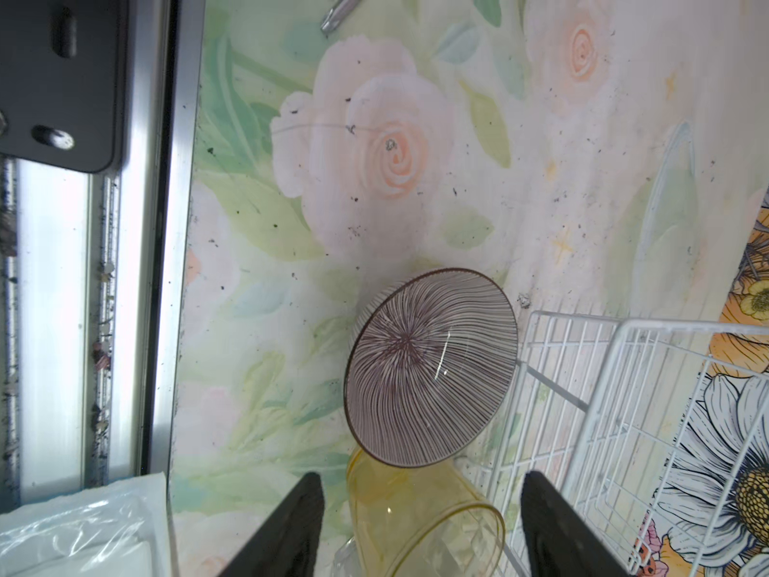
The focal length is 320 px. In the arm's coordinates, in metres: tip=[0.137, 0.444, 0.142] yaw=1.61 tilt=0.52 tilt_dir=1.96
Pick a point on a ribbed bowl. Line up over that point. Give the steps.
Ribbed bowl: at (433, 355)
Going straight down, the gripper lands at: (321, 335)
Gap right in the image ≈ 0.074 m
Gap up in the image ≈ -0.025 m
Image right, in the arm's axes = (cos(yaw), sin(yaw)) = (cos(1.61), sin(1.61)) = (-0.039, 0.999)
Image up, in the arm's axes = (-sin(yaw), cos(yaw)) = (-0.999, -0.039)
Move = gap right · image right + gap up · image up = 0.074 · (-0.039, 0.999) + (-0.025) · (-0.999, -0.039) = (0.022, 0.075) m
Goal = tip + move = (0.137, 0.444) + (0.022, 0.075) = (0.159, 0.519) m
Length of the move = √(0.022² + 0.075²) = 0.078 m
Already lined up (within 0.02 m)? 0.078 ≥ 0.02, so no
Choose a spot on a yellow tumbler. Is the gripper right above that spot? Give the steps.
Yellow tumbler: at (429, 530)
Going straight down, the gripper lands at: (321, 335)
Gap right in the image ≈ 0.026 m
Gap up in the image ≈ -0.070 m
Image right, in the arm's axes = (cos(yaw), sin(yaw)) = (cos(1.61), sin(1.61)) = (-0.039, 0.999)
Image up, in the arm's axes = (-sin(yaw), cos(yaw)) = (-0.999, -0.039)
Move = gap right · image right + gap up · image up = 0.026 · (-0.039, 0.999) + (-0.070) · (-0.999, -0.039) = (0.069, 0.029) m
Goal = tip + move = (0.137, 0.444) + (0.069, 0.029) = (0.206, 0.473) m
Length of the move = √(0.069² + 0.029²) = 0.075 m
Lined up (within 0.02 m)? 0.075 ≥ 0.02, so no
